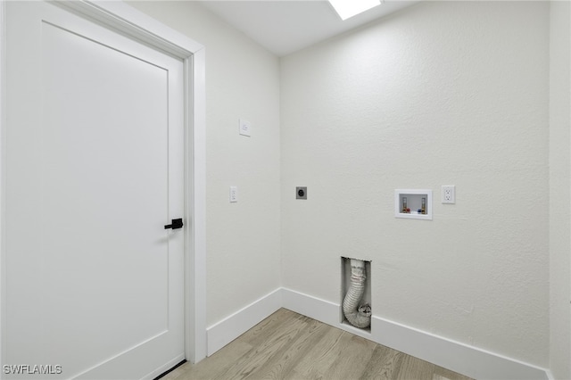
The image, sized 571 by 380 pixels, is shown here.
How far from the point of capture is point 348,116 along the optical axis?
1.93 metres

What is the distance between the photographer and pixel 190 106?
1.60m

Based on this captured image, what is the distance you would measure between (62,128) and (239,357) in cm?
168

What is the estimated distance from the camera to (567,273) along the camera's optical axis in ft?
3.59

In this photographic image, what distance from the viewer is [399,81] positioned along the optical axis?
170 centimetres

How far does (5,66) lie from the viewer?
98 cm

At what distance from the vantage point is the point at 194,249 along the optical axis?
5.22 feet

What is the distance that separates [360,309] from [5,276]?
6.79ft

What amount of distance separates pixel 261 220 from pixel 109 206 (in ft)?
3.70

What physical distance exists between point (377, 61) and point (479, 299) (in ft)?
5.60

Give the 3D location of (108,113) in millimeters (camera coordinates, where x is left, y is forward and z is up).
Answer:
(938, 1286, 404)

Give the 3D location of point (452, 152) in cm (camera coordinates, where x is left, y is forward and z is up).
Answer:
(-105, 153, 24)

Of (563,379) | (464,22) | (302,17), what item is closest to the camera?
(563,379)

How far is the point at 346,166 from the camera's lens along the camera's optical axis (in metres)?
1.94

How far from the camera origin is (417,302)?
166cm

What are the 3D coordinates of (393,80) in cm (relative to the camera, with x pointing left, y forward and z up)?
(-77, 172, 78)

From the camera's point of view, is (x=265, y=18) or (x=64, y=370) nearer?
(x=64, y=370)

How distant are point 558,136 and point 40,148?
2.42 meters

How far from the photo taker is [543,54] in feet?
4.25

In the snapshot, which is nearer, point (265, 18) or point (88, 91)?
point (88, 91)

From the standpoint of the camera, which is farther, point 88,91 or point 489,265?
point 489,265

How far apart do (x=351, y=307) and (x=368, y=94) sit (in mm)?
1647

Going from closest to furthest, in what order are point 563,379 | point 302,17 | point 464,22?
point 563,379
point 464,22
point 302,17
